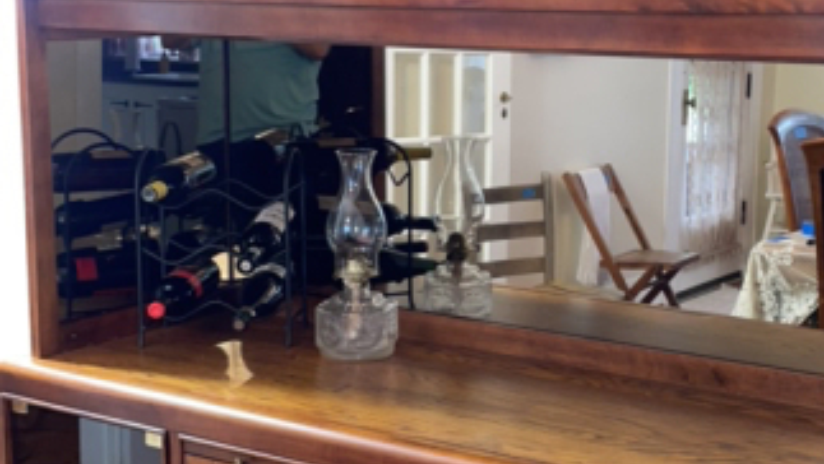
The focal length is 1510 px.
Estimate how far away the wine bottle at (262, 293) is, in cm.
271.7
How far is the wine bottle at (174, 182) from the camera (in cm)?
270.7
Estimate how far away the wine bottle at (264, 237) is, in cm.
267.8
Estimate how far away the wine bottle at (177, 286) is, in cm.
266.8
